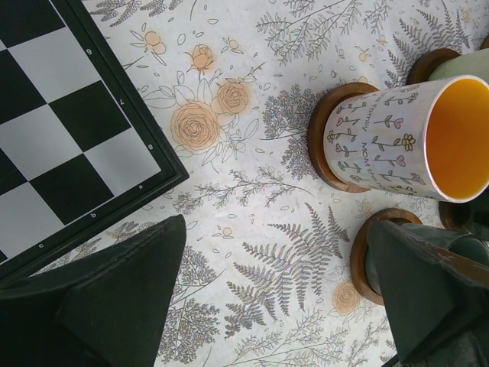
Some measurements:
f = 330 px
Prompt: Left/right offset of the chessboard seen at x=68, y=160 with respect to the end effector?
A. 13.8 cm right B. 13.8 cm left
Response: B.

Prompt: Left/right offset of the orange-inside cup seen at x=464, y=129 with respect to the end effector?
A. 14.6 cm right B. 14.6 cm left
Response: A.

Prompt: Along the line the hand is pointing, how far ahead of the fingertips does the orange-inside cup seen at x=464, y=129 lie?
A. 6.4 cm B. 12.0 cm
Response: B.

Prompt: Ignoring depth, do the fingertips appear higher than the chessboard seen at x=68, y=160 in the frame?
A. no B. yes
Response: A.

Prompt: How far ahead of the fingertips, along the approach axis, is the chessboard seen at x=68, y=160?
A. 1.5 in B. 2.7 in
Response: B.

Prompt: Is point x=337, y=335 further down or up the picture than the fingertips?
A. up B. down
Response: B.

